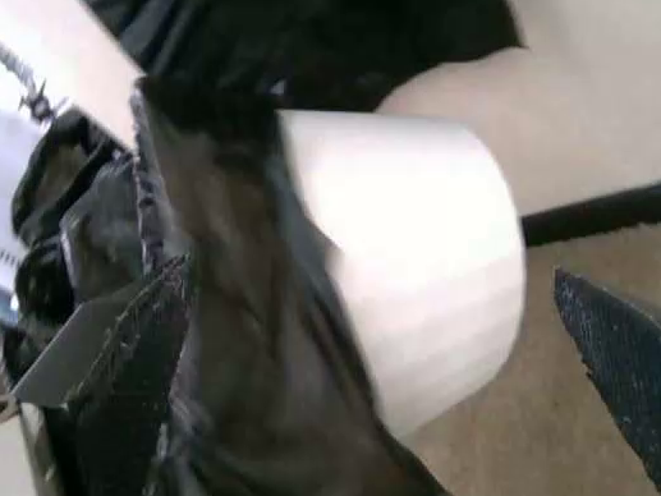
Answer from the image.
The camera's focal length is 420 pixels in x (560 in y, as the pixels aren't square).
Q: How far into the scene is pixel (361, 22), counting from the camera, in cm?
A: about 43.2cm
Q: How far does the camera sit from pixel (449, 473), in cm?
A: about 58.9cm
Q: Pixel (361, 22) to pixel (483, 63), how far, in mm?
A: about 134mm
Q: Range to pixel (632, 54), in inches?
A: about 15.2in
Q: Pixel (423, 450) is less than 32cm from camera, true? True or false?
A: false
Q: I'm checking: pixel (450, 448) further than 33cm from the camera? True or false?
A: true
